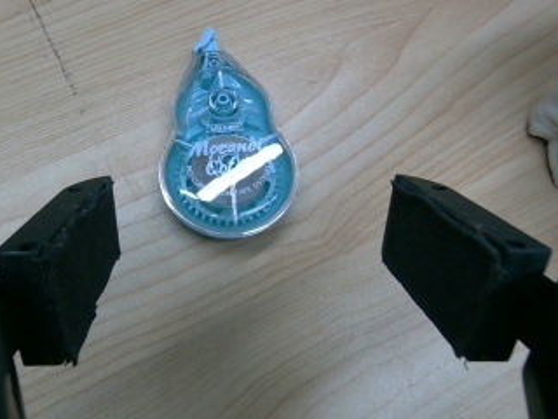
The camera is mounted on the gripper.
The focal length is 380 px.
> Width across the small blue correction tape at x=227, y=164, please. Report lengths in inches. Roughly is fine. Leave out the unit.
2
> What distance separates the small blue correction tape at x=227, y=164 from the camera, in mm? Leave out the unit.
137
